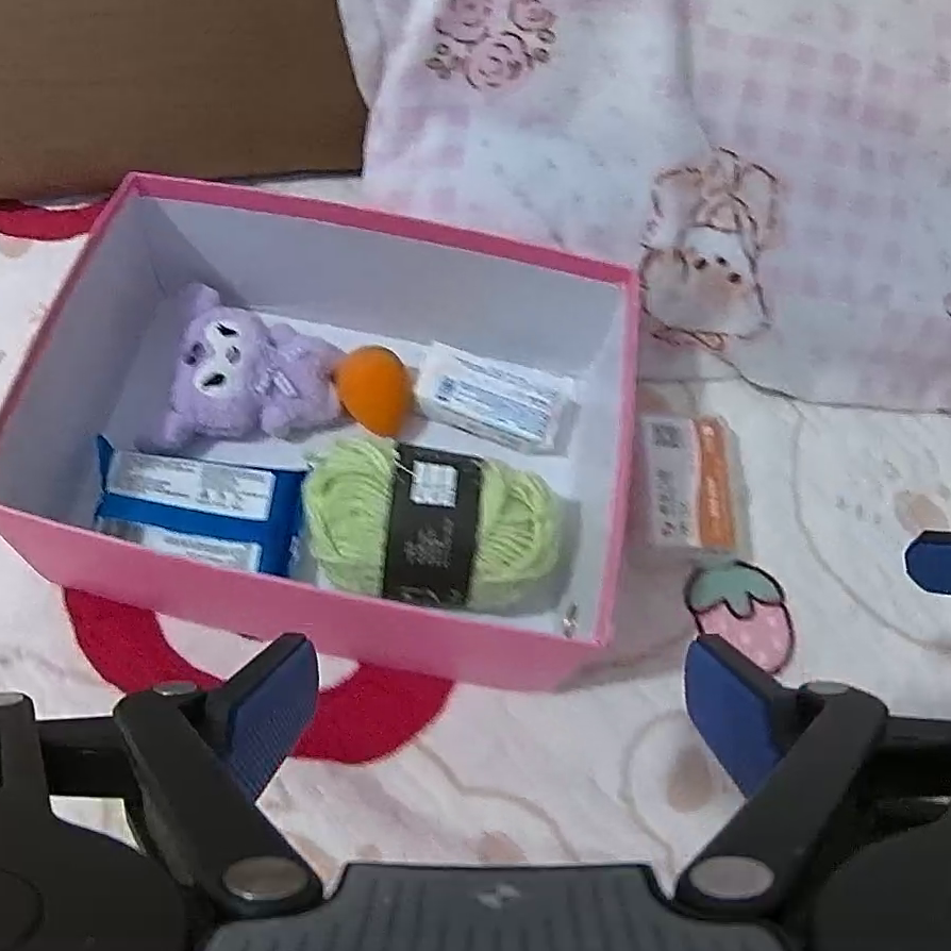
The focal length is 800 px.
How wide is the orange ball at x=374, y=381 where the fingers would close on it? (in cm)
Approximately 5.1 centimetres
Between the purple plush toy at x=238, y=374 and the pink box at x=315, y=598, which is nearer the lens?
The pink box
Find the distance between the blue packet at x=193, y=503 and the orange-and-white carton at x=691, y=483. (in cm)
Approximately 27.2 centimetres
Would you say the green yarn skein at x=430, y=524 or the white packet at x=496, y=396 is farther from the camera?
The white packet
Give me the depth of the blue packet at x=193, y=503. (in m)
Approximately 0.395 metres
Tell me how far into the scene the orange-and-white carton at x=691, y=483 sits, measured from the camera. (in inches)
Approximately 17.2 inches
